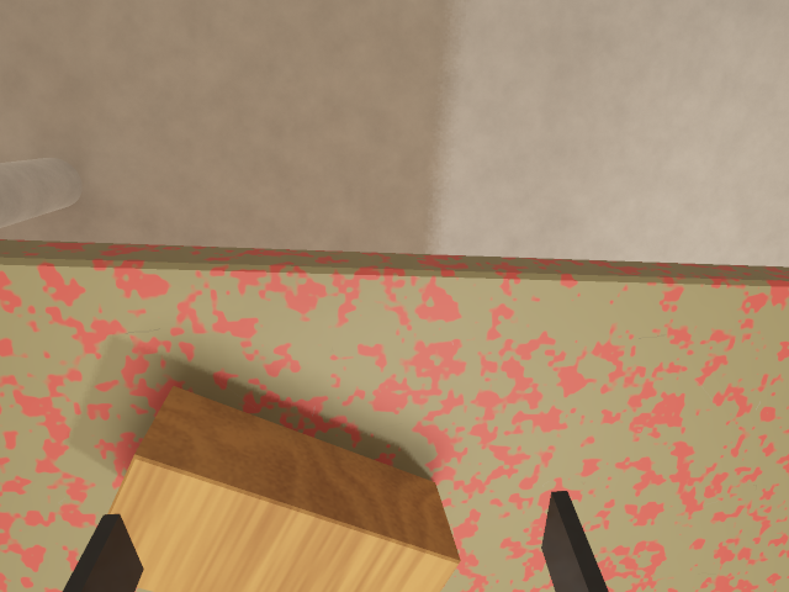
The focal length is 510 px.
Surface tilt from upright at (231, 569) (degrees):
90 degrees
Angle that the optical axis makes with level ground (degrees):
70 degrees
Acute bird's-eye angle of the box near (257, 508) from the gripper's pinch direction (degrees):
30 degrees
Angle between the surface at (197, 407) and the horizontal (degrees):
90 degrees
